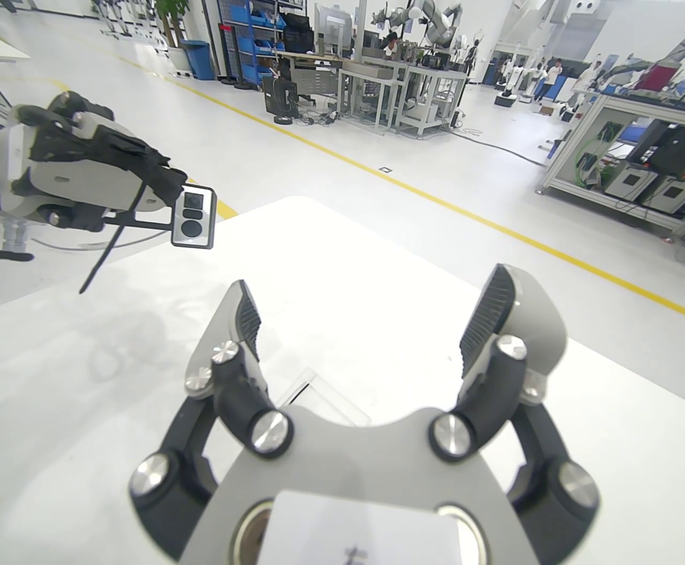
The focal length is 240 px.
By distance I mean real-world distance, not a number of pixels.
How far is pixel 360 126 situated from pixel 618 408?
4.10 meters

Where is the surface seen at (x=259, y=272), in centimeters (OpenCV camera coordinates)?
(-19.2, 1.5, 44.1)

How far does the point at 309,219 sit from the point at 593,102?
3.00 metres

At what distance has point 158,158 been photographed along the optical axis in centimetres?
14.6

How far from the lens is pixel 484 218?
6.995 feet

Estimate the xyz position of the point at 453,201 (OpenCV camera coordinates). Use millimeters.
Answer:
(860, -596, 2275)

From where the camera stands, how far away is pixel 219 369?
7.6 centimetres

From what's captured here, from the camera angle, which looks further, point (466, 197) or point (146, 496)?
point (466, 197)

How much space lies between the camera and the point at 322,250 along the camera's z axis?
1.683 feet

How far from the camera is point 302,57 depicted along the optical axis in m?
3.34

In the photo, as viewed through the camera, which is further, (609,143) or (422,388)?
(609,143)

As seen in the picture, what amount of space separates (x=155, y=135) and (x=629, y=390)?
360.0 centimetres

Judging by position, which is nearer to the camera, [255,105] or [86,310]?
[86,310]

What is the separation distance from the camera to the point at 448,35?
308.0 centimetres

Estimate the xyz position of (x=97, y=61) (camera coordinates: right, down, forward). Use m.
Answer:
(-4.399, -3.362, 3.898)

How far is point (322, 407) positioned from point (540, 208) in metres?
2.91

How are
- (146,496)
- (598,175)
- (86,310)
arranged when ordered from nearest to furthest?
(146,496) → (86,310) → (598,175)

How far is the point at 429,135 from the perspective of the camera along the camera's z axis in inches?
149.36

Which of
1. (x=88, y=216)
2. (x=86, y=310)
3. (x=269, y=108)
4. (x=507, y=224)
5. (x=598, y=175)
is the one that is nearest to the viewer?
(x=88, y=216)

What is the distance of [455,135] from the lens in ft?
13.07

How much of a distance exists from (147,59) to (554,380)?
6973 mm

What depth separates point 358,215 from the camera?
6.269 ft

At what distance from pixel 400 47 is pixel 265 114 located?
7.221 ft
